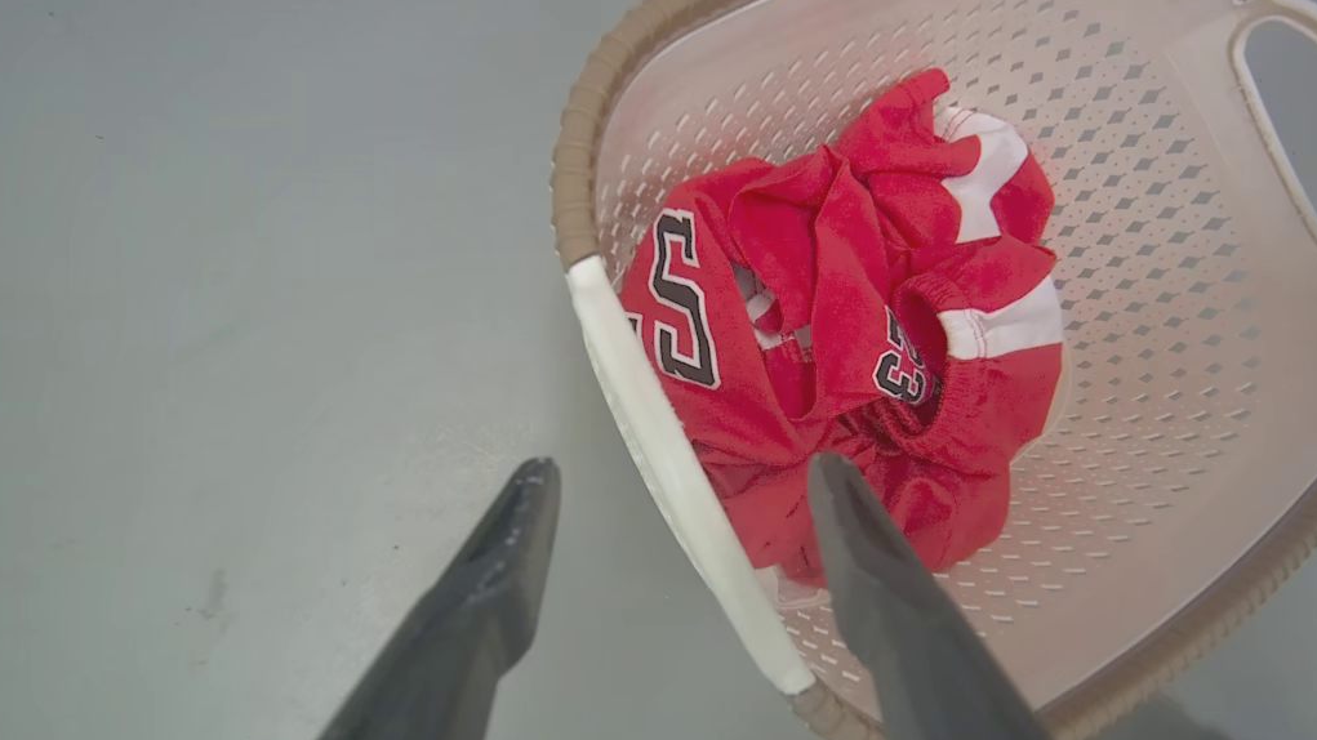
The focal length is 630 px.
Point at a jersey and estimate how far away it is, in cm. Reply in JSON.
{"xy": [832, 326], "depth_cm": 27.4}
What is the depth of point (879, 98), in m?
0.29
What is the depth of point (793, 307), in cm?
27.6
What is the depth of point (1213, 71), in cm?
26.6
